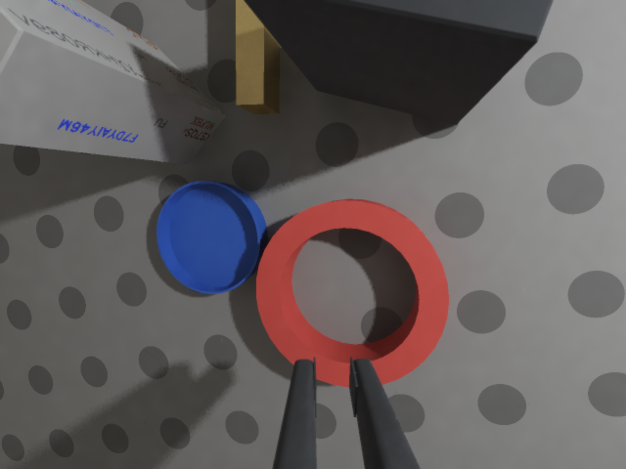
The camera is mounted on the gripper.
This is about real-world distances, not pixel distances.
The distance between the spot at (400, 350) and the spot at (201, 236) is 5.5 inches.
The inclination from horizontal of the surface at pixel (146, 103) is 90°.
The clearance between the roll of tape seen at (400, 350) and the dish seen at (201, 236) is 0.2 inches.
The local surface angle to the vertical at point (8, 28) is 89°.
